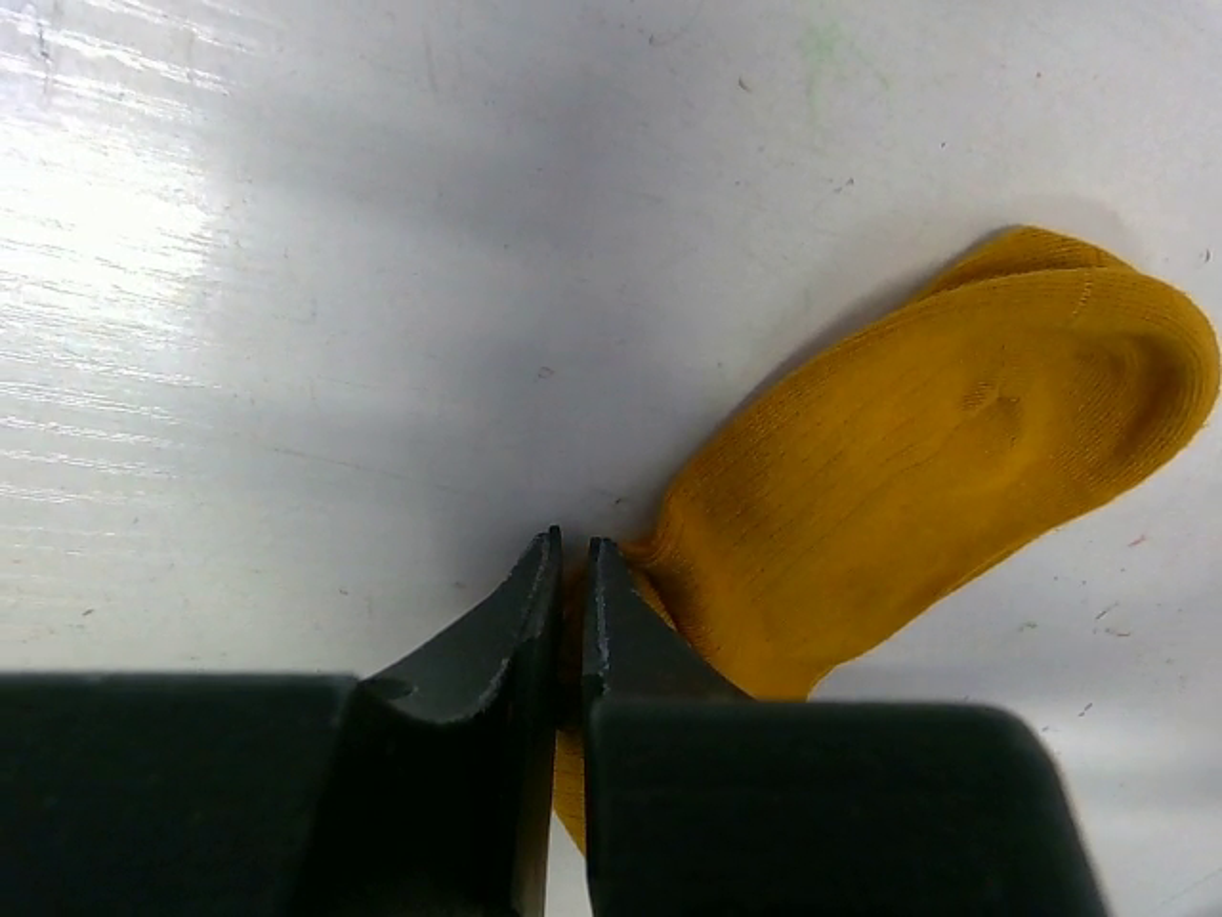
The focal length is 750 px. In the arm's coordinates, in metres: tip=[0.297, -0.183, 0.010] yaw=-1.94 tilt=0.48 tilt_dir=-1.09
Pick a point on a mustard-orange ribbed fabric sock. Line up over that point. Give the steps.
Mustard-orange ribbed fabric sock: at (1045, 373)
Spot straight below the gripper: (572, 540)
Offset right in the picture ~ 0.098 m
Offset up in the picture ~ 0.029 m
Picture right, in the arm's axes = (cos(yaw), sin(yaw)) = (cos(-1.94), sin(-1.94)) = (-0.361, -0.933)
Picture up, in the arm's axes = (-sin(yaw), cos(yaw)) = (0.933, -0.361)
Move = offset right * picture right + offset up * picture up = 0.098 * (-0.361, -0.933) + 0.029 * (0.933, -0.361) = (-0.008, -0.102) m
Target = tip + move = (0.297, -0.183) + (-0.008, -0.102) = (0.289, -0.285) m
Length of the move = sqrt((-0.008)**2 + (-0.102)**2) = 0.102 m
Lined up to begin with (within 0.02 m)? 0.102 >= 0.02, so no
